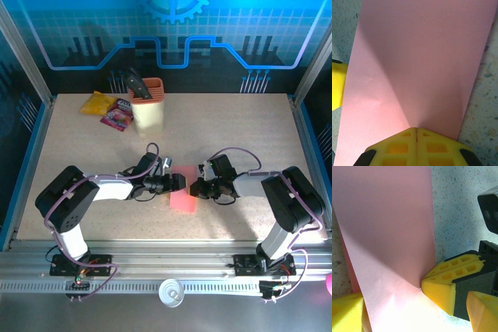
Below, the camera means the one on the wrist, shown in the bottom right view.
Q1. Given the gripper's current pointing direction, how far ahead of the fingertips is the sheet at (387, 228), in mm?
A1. 40mm

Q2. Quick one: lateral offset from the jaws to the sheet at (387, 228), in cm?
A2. Left 2.8cm

